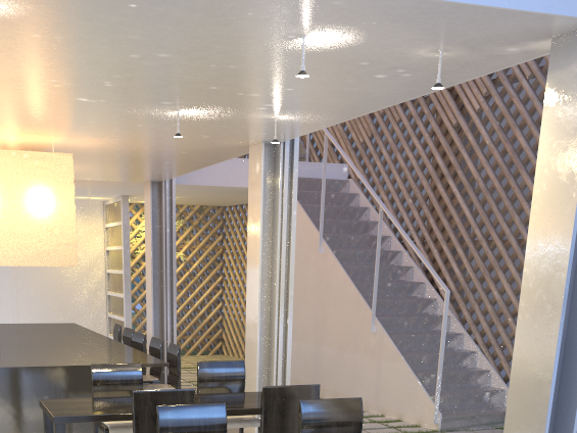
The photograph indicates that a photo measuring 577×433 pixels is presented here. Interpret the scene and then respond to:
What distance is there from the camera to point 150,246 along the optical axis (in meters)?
5.38

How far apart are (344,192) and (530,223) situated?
12.8 feet

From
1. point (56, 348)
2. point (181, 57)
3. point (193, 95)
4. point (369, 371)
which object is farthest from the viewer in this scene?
point (369, 371)

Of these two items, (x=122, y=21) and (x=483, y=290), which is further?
(x=483, y=290)

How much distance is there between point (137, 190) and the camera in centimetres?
612

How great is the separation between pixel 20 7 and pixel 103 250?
5.45 metres

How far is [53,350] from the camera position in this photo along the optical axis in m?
3.98

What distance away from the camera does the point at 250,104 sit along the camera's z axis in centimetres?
289

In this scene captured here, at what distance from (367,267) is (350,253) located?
0.49 ft

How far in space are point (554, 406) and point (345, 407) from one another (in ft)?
1.94

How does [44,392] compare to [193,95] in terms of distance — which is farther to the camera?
[44,392]

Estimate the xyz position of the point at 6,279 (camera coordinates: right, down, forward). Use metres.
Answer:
(-2.22, 0.44, 6.87)

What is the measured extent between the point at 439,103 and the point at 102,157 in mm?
2010

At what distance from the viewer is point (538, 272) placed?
203 cm

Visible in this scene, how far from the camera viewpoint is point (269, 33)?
2055mm

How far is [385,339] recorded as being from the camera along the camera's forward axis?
181 inches

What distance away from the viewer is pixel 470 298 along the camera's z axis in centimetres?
489

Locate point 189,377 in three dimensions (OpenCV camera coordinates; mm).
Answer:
(-691, 1066, 6023)

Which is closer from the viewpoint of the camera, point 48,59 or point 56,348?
point 48,59

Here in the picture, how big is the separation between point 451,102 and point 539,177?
3.20m

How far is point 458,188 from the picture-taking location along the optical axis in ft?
16.8

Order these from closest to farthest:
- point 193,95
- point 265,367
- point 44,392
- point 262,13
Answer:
1. point 262,13
2. point 193,95
3. point 44,392
4. point 265,367

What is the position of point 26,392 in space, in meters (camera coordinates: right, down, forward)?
(-1.04, 0.65, 3.32)
